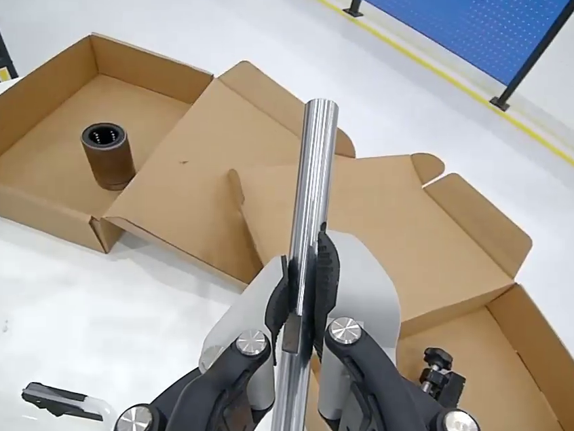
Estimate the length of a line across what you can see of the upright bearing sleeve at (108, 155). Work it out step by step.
Physical size ≈ 4.9 cm
Endpoints: (90, 163), (130, 148)
Apparent size = sqrt((130 - 90)^2 + (163 - 148)^2) = 43 px
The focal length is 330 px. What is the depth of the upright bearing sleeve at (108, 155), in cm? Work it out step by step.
Depth = focal length * physical size / apparent size = 330 * 4.9 / 43 = 37.6 cm
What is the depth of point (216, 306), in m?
0.38
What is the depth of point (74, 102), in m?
0.49
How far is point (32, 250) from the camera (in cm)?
36.2
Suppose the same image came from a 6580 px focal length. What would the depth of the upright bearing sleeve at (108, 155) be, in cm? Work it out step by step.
Depth = focal length * physical size / apparent size = 6580 * 4.9 / 43 = 749.8 cm
